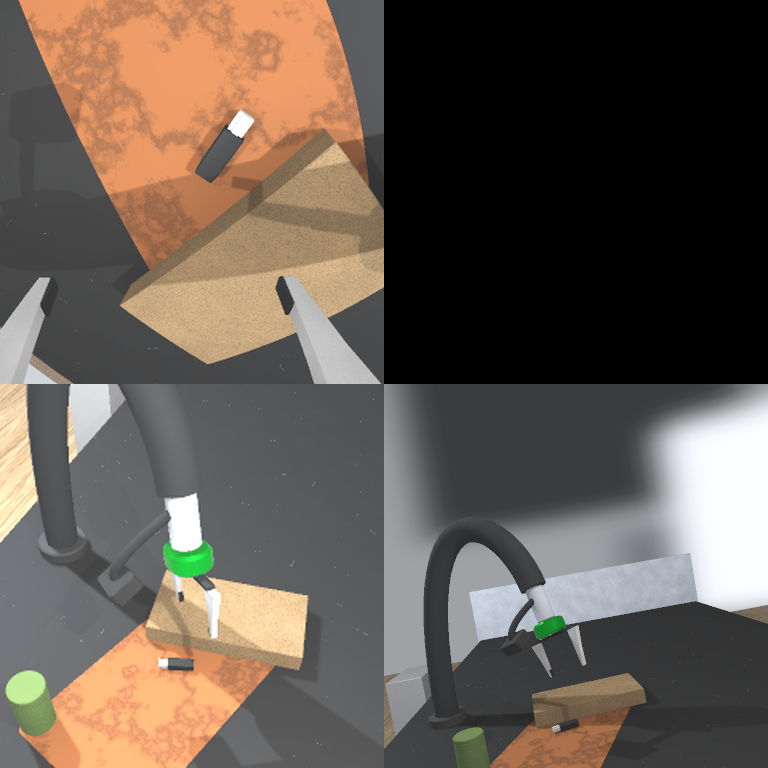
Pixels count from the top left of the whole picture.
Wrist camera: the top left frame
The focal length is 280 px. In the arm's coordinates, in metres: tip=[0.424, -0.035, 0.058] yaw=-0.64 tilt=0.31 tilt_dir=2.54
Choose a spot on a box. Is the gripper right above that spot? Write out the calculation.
Box: pixel (264, 243)
Spot straight below the gripper: (209, 182)
Offset right in the image ~ 0.046 m
Offset up in the image ~ -0.030 m
Image right, in the arm's axes = (cos(yaw), sin(yaw)) = (cos(-0.64), sin(-0.64)) = (0.802, -0.597)
Image up, in the arm's axes = (-sin(yaw), cos(yaw)) = (0.597, 0.802)
Move = offset right * image right + offset up * image up = 0.046 * (0.802, -0.597) + (-0.030) * (0.597, 0.802) = (0.019, -0.052) m
Goal = tip + move = (0.424, -0.035) + (0.019, -0.052) = (0.443, -0.087) m
Distance to move = sqrt(0.019**2 + (-0.052)**2) = 0.055 m
Lined up (within 0.02 m)? 0.055 >= 0.02, so no
